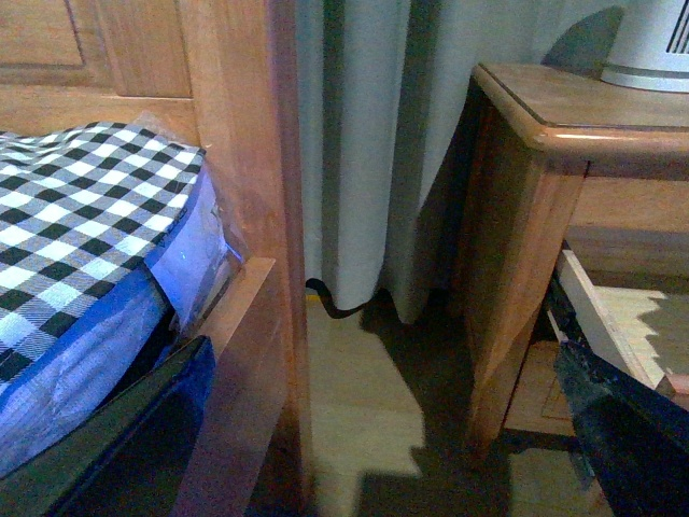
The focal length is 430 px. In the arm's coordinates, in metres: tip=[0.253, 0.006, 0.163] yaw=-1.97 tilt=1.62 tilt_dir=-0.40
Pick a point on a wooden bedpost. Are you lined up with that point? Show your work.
Wooden bedpost: at (238, 139)
Going straight down, the gripper lands: below the picture
Gap right in the picture ≈ -0.082 m
Gap up in the picture ≈ 0.219 m
Picture right, in the arm's axes = (cos(yaw), sin(yaw)) = (cos(-1.97), sin(-1.97)) = (-0.389, -0.921)
Picture up, in the arm's axes = (-sin(yaw), cos(yaw)) = (0.921, -0.389)
Move = gap right · picture right + gap up · picture up = -0.082 · (-0.389, -0.921) + 0.219 · (0.921, -0.389) = (0.234, -0.010) m
Goal = tip + move = (0.253, 0.006) + (0.234, -0.010) = (0.487, -0.004) m
Length of the move = √(0.234² + (-0.010)²) = 0.234 m
Lined up (within 0.02 m)? 0.234 ≥ 0.02, so no
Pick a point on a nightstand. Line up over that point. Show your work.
Nightstand: at (537, 120)
Going straight down, the gripper lands: below the picture
Gap right in the picture ≈ 0.156 m
Gap up in the picture ≈ 0.300 m
Picture right, in the arm's axes = (cos(yaw), sin(yaw)) = (cos(-1.97), sin(-1.97)) = (-0.389, -0.921)
Picture up, in the arm's axes = (-sin(yaw), cos(yaw)) = (0.921, -0.389)
Move = gap right · picture right + gap up · picture up = 0.156 · (-0.389, -0.921) + 0.300 · (0.921, -0.389) = (0.216, -0.260) m
Goal = tip + move = (0.253, 0.006) + (0.216, -0.260) = (0.469, -0.254) m
Length of the move = √(0.216² + (-0.260)²) = 0.338 m
Lined up before moving (within 0.02 m)? 0.338 ≥ 0.02, so no
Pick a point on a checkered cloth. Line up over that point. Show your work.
Checkered cloth: at (74, 226)
Going straight down, the gripper lands: below the picture
Gap right in the picture ≈ -0.139 m
Gap up in the picture ≈ 0.112 m
Picture right, in the arm's axes = (cos(yaw), sin(yaw)) = (cos(-1.97), sin(-1.97)) = (-0.389, -0.921)
Picture up, in the arm's axes = (-sin(yaw), cos(yaw)) = (0.921, -0.389)
Move = gap right · picture right + gap up · picture up = -0.139 · (-0.389, -0.921) + 0.112 · (0.921, -0.389) = (0.157, 0.084) m
Goal = tip + move = (0.253, 0.006) + (0.157, 0.084) = (0.410, 0.090) m
Length of the move = √(0.157² + 0.084²) = 0.178 m
Lined up before moving (within 0.02 m)? 0.178 ≥ 0.02, so no
